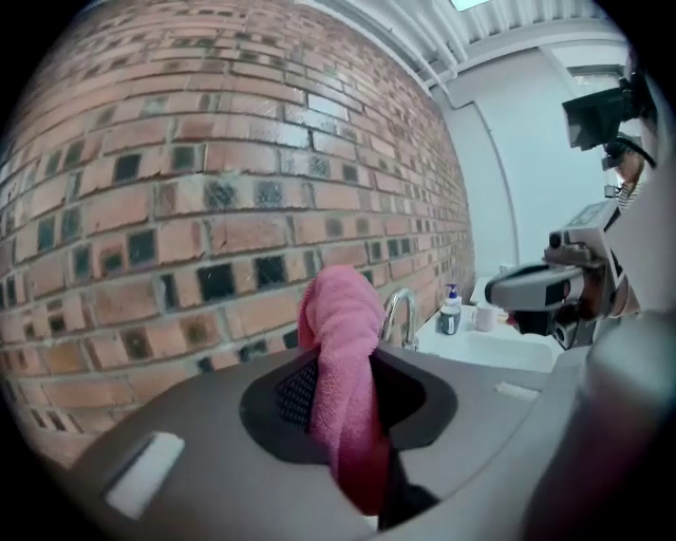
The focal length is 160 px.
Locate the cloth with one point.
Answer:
(343, 370)

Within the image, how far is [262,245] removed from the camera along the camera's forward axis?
22.5 cm

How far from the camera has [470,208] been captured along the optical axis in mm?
1113

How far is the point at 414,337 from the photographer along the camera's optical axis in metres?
0.355

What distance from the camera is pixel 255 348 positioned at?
21.5cm

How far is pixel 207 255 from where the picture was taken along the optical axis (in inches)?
7.05

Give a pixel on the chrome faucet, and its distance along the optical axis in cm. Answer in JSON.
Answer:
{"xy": [410, 311], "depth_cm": 34.0}

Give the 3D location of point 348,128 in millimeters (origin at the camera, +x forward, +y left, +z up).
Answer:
(321, -22, 348)

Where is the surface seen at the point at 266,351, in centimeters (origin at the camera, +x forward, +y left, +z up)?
(22.5, 11.6, -13.3)

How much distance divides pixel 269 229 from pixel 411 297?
30.1 cm

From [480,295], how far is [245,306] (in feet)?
3.910

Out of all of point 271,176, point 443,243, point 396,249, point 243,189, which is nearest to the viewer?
point 243,189

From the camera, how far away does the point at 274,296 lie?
0.774 feet

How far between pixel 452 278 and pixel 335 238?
78.1cm

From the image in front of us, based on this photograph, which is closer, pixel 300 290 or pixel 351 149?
pixel 300 290

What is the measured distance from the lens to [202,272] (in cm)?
17.5

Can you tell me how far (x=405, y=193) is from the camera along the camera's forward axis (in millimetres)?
462

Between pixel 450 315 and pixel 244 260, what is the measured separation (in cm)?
63.4

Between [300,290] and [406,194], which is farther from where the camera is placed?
[406,194]
